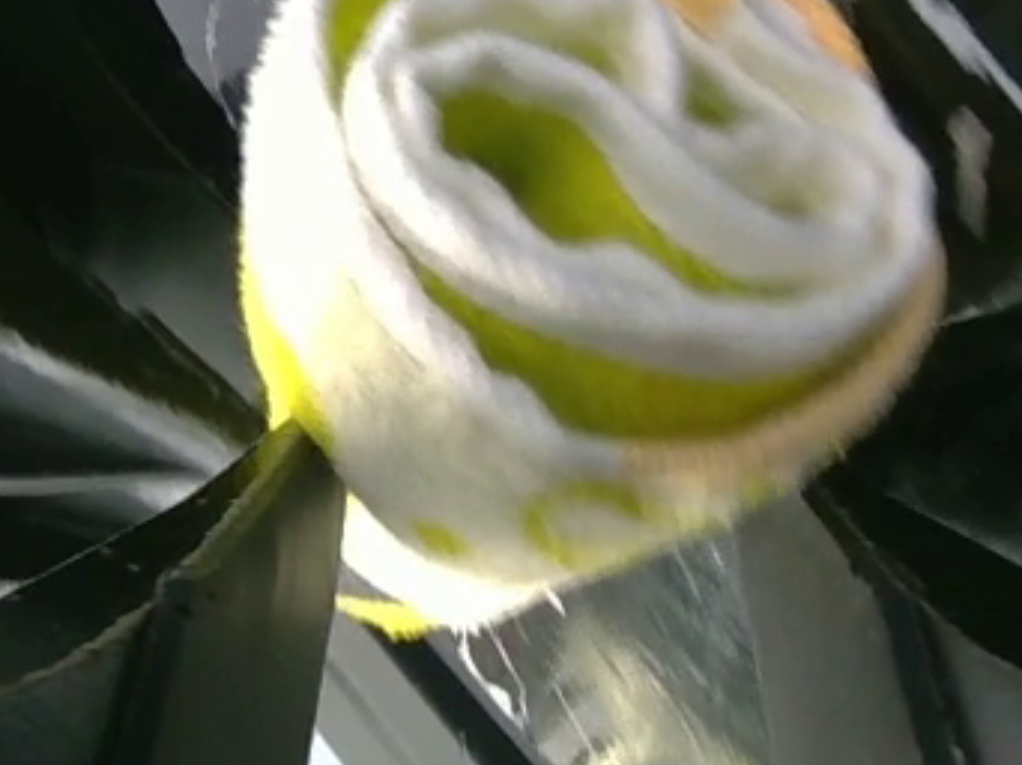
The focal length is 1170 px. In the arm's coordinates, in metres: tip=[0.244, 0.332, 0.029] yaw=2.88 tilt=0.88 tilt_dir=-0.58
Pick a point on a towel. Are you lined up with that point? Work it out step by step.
Towel: at (593, 258)
Spot straight below the gripper: (656, 358)
Error right in the picture ≈ 0.027 m, ignoring height (the point only appears left of the landing spot because of the viewpoint)
Error up in the picture ≈ 0.048 m
Picture right, in the arm's axes = (cos(yaw), sin(yaw)) = (cos(2.88), sin(2.88)) = (-0.966, 0.259)
Picture up, in the arm's axes = (-sin(yaw), cos(yaw)) = (-0.259, -0.966)
Move = error right × picture right + error up × picture up = 0.027 × (-0.966, 0.259) + 0.048 × (-0.259, -0.966) = (-0.039, -0.039) m
Target = tip + move = (0.244, 0.332) + (-0.039, -0.039) = (0.205, 0.293) m
Length of the move = √((-0.039)² + (-0.039)²) = 0.055 m
Lined up (within 0.02 m)? 0.055 ≥ 0.02, so no
